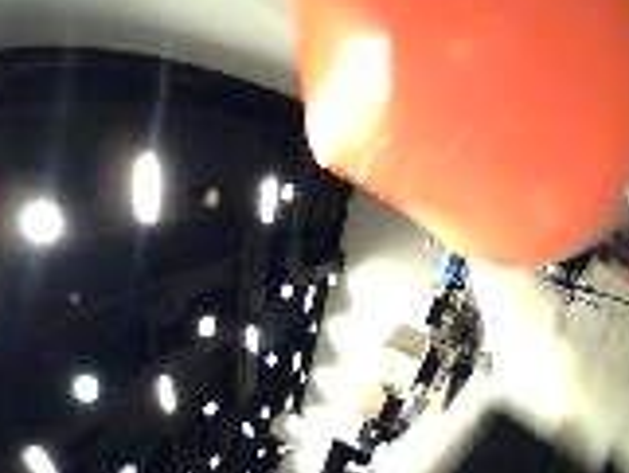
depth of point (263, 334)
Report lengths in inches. approx. 215.4in
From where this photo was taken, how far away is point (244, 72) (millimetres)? approx. 3353mm
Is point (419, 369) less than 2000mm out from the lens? no
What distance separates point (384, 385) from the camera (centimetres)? approx. 525.7cm
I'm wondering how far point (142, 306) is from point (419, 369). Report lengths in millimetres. approx. 3878mm
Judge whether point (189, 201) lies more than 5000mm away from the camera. no
